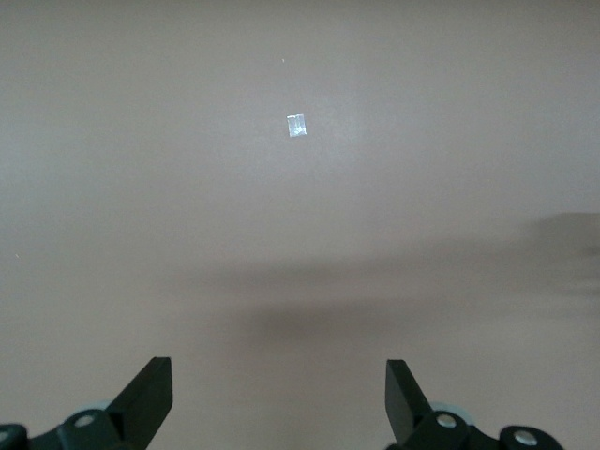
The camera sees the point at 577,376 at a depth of 56 centimeters.
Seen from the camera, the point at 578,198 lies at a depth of 53 centimeters.
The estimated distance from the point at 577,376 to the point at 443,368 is 21 centimeters.
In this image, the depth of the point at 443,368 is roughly 57 centimeters.
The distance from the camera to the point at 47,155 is 55 centimeters.
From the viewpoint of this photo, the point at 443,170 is 53 centimeters away.
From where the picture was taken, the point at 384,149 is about 53 centimeters away.
